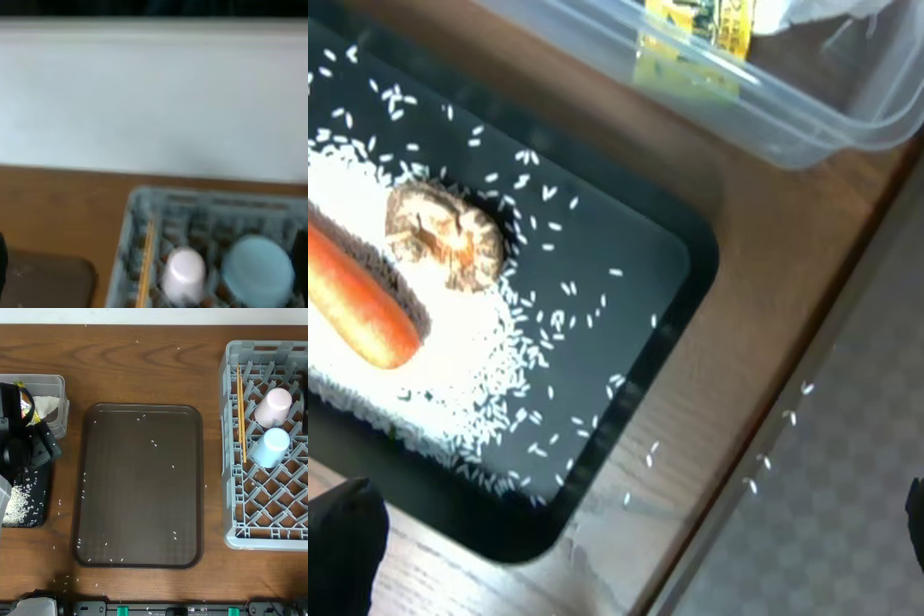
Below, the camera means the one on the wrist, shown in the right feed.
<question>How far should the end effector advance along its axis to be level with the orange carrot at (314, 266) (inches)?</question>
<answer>about 6.8 inches</answer>
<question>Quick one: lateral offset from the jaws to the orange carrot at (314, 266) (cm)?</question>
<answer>15.9 centimeters to the left</answer>
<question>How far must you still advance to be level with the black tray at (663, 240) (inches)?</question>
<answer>about 8.0 inches</answer>
